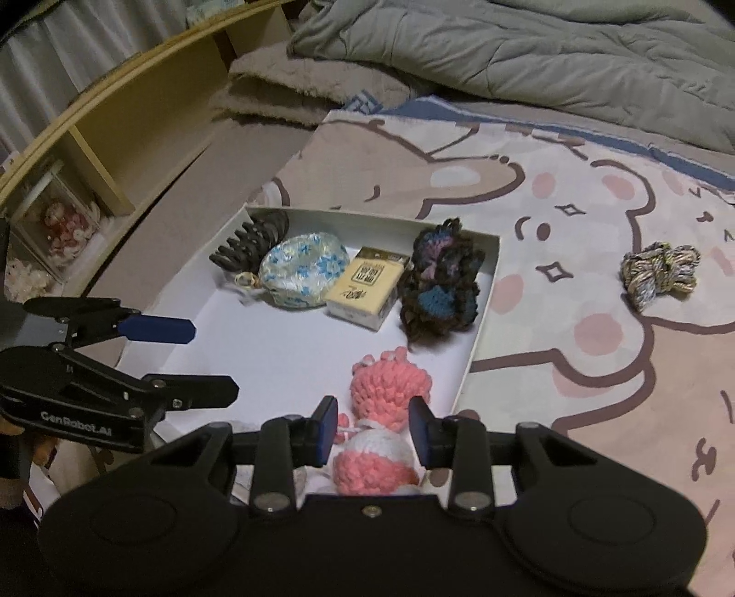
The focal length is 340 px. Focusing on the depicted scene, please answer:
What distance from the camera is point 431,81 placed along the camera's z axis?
590 mm

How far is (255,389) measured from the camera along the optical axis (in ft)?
0.979

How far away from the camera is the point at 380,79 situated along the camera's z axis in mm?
562

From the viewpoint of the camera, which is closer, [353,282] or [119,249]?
[353,282]

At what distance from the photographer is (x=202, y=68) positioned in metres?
0.765

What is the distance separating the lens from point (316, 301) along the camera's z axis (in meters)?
0.326

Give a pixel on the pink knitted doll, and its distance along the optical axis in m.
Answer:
[391,386], 0.221 m

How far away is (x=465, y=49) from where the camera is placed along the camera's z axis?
474mm

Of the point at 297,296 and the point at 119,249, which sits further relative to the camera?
the point at 119,249

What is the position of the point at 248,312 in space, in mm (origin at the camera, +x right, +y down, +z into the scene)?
(-139, -8, 357)

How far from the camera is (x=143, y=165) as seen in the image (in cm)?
72.3

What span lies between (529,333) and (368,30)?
24.54 inches

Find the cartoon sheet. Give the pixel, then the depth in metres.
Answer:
(597,257), 0.290 metres

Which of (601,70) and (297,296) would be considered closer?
(297,296)

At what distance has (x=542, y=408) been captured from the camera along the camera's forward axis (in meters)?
0.229

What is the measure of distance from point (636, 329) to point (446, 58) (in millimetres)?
562

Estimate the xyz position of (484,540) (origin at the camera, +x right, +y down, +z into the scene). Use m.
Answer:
(0.018, 0.036, 0.046)

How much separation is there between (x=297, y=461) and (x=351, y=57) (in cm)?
71.5

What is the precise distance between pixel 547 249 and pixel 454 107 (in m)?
0.357
